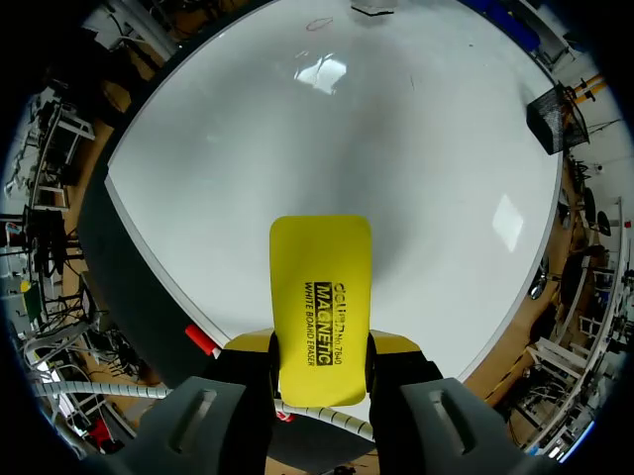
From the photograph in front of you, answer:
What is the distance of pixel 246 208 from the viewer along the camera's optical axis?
17.3cm

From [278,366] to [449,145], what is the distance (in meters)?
0.228

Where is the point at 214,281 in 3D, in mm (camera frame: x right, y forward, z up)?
(-101, 175, -37)

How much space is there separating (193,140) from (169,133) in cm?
5.0

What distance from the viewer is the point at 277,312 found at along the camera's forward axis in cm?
8.9

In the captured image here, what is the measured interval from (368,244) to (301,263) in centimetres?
3.1

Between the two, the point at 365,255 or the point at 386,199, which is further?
the point at 386,199

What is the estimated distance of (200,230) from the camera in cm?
17.5

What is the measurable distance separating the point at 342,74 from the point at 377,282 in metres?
0.213

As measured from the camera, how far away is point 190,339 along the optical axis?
7.00 inches

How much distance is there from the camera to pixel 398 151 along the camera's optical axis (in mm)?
167

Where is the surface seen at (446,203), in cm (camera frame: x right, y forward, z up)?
(11.4, 16.5, 3.6)

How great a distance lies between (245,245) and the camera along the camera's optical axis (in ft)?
0.569

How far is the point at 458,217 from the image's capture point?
165 mm

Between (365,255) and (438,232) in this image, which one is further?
(438,232)

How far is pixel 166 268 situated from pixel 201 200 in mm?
85

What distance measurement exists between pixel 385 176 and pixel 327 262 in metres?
0.114

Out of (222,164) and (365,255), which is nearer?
(365,255)

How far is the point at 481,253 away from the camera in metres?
0.164

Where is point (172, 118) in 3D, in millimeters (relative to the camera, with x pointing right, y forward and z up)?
(-188, 177, 156)

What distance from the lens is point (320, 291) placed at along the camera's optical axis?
0.089m
